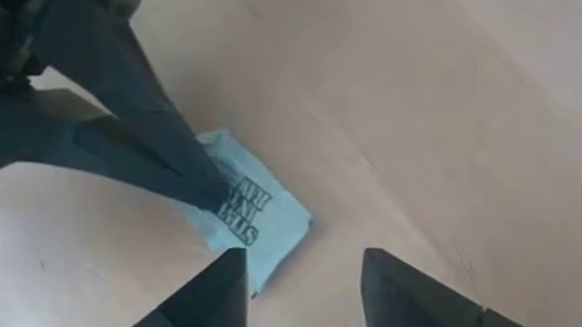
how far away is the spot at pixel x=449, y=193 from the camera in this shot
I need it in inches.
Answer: Maybe 5.4 inches.
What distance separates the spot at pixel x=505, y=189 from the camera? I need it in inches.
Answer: It's about 5.2 inches away.
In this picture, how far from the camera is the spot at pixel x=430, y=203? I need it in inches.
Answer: The spot at pixel x=430, y=203 sits about 5.5 inches away.
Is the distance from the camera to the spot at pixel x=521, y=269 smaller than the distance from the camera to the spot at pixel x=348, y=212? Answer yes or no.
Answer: Yes
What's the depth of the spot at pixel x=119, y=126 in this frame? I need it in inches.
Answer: 6.2 inches, roughly.
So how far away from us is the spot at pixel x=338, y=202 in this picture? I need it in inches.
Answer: 6.0 inches from the camera.
